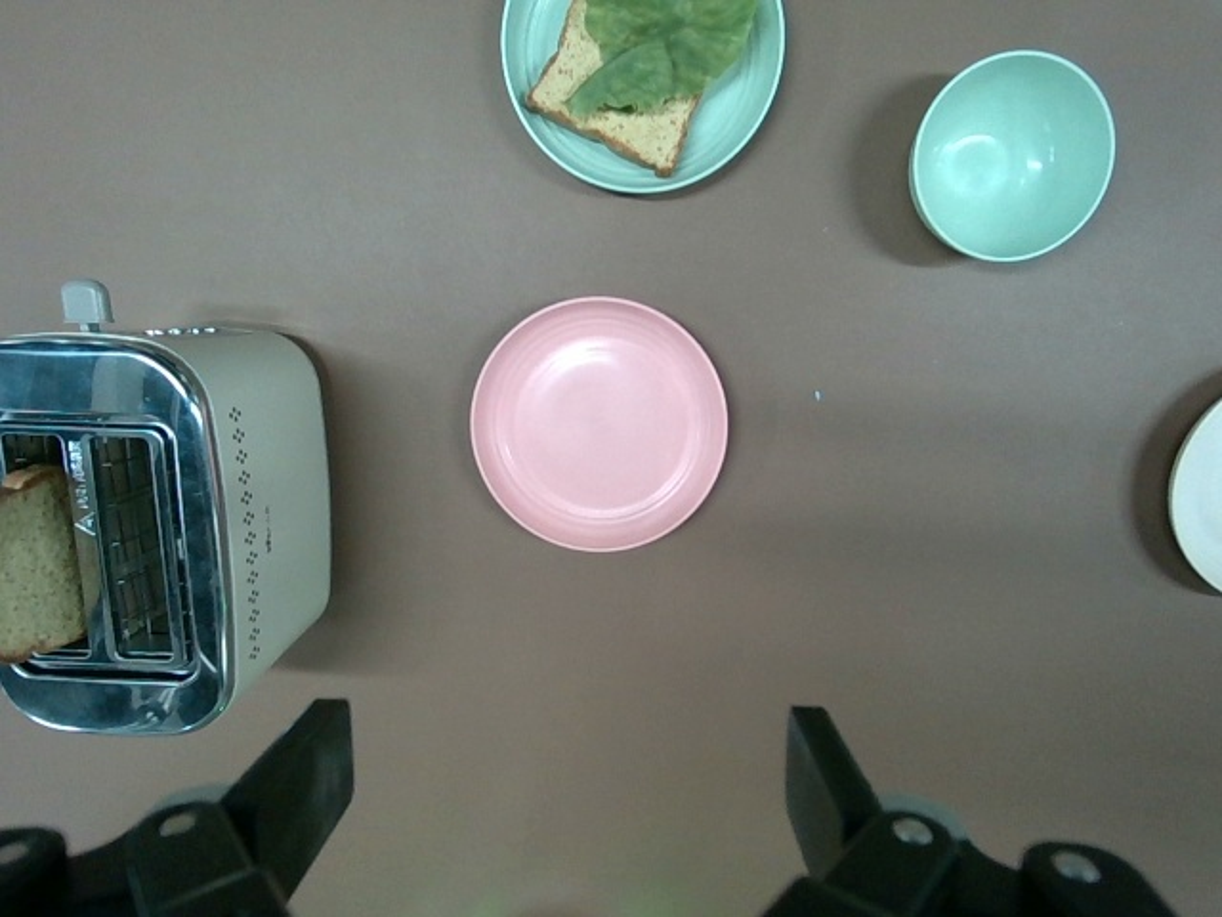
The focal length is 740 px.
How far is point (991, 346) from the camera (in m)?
0.573
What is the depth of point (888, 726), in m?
0.640
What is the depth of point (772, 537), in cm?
61.1
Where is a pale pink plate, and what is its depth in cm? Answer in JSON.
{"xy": [600, 423], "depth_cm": 59.2}
